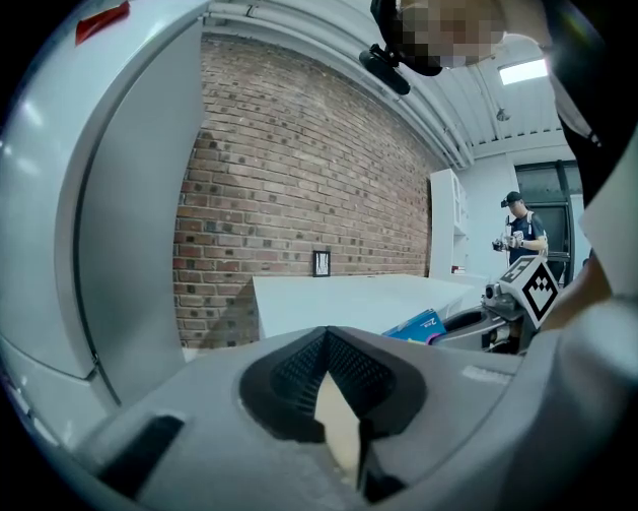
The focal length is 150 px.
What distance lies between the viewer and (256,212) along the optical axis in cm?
72.2

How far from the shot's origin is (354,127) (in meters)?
0.971

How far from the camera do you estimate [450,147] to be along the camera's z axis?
4.907 feet

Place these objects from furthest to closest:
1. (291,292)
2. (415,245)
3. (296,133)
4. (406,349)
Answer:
(415,245) > (296,133) > (291,292) > (406,349)

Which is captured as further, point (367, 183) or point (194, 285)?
point (367, 183)

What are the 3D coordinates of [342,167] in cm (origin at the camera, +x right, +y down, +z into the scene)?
(15.5, -60.0, 94.1)

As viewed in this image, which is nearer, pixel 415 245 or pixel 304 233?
pixel 304 233

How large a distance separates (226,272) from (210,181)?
1.468ft

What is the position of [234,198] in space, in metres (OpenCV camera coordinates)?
(-0.411, -0.275, 0.667)

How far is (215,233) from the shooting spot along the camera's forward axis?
0.640 metres

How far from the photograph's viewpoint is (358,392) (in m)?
0.065

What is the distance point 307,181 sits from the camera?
0.837m

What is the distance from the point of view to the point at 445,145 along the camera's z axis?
155.8cm

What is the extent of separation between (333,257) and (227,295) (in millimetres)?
631

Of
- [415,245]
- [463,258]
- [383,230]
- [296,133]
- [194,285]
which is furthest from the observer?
[463,258]

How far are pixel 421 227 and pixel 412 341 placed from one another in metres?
1.698

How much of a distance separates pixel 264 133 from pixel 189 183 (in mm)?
475

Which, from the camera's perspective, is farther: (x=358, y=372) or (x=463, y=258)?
(x=463, y=258)

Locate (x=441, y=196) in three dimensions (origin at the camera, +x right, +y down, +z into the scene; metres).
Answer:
(1.377, -0.662, 1.367)

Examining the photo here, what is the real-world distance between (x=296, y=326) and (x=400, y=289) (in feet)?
2.053

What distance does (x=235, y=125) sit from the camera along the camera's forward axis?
61.2 centimetres

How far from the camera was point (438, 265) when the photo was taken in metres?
1.396

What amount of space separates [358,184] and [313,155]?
37.5 cm
